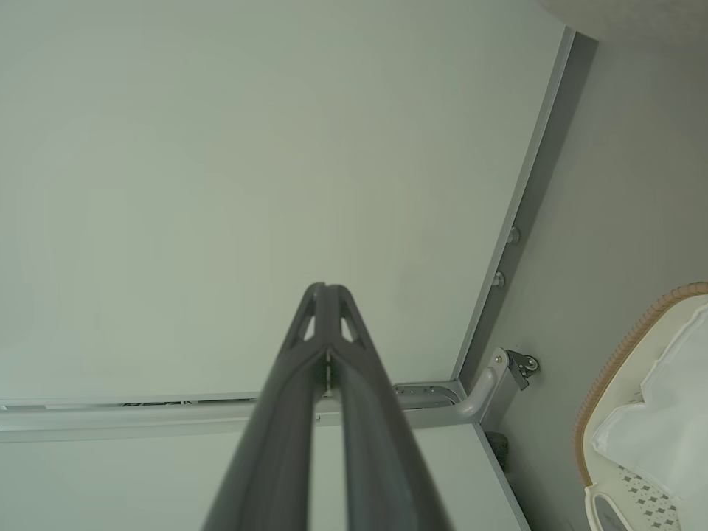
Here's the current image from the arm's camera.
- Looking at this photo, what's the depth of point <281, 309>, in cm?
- About 75.3 cm.
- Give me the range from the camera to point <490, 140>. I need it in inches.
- About 24.9 in.
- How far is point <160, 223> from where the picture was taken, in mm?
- About 598 mm.
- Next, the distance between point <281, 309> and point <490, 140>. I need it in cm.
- About 50.3 cm.
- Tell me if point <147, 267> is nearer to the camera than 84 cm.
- Yes.
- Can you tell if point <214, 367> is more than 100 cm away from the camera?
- No.
